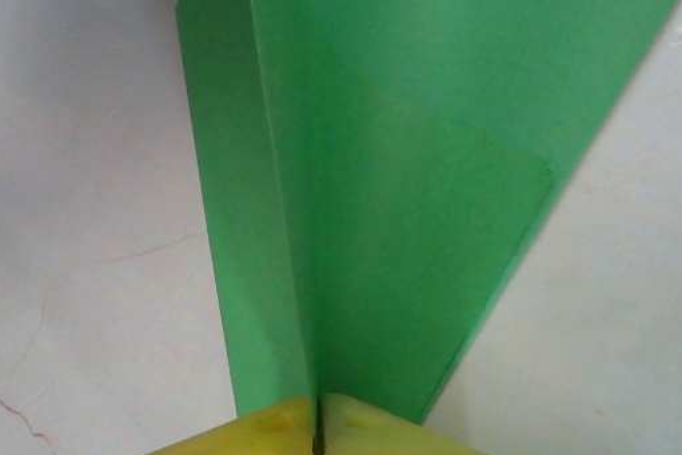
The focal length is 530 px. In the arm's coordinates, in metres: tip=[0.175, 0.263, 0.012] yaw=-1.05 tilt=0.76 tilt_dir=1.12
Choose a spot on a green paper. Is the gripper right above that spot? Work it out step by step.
Green paper: at (405, 80)
Going straight down, the gripper lands at: (328, 419)
Gap right in the picture ≈ 0.016 m
Gap up in the picture ≈ 0.062 m
Picture right, in the arm's axes = (cos(yaw), sin(yaw)) = (cos(-1.05), sin(-1.05)) = (0.498, -0.867)
Picture up, in the arm's axes = (-sin(yaw), cos(yaw)) = (0.867, 0.498)
Move = gap right * picture right + gap up * picture up = 0.016 * (0.498, -0.867) + 0.062 * (0.867, 0.498) = (0.062, 0.017) m
Target = tip + move = (0.175, 0.263) + (0.062, 0.017) = (0.237, 0.280) m
Distance to move = sqrt(0.062^2 + 0.017^2) = 0.064 m
Lined up (within 0.02 m)? 0.064 >= 0.02, so no
